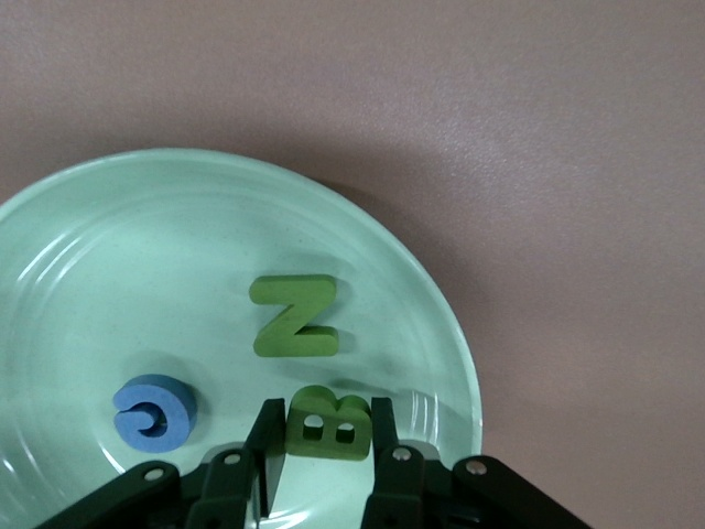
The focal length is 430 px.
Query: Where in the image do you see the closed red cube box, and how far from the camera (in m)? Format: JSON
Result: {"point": null, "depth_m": null}
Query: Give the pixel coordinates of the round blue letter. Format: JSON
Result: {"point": [154, 410]}
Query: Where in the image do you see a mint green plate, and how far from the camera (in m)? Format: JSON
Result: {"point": [99, 252], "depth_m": 0.15}
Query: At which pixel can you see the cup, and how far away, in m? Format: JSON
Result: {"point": null, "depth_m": null}
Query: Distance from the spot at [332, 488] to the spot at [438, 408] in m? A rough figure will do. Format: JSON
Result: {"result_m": 0.06}
